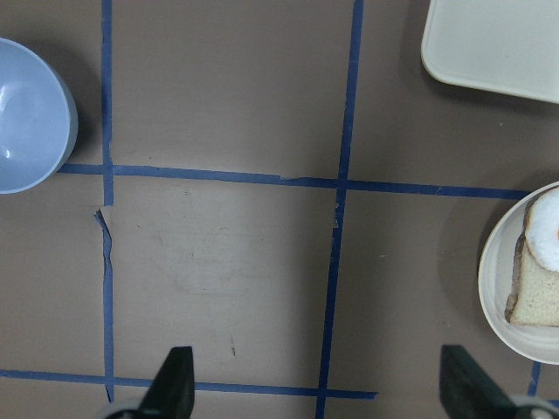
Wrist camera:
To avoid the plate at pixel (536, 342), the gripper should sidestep left.
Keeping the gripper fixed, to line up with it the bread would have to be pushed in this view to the left.
